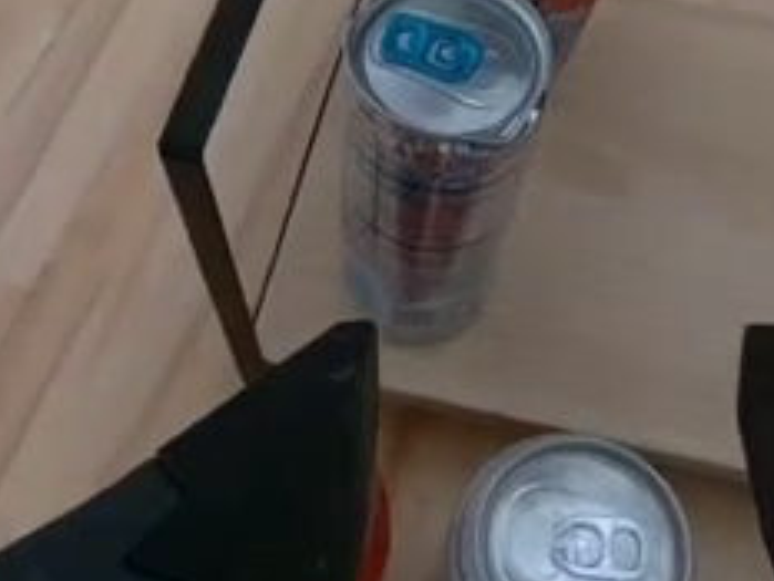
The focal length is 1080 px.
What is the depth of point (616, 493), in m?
0.276
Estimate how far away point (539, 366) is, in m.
0.372
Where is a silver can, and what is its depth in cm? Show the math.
Location: (569, 559)
Edge pixels: (450, 566), (692, 566)
Size in pixels = 692 - 450 = 242 px
Real size ≈ 6.1 cm
Distance from the camera = focal length * real size / size in pixels = 1080 * 6.1 / 242 = 27.2 cm
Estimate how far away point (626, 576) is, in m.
0.265
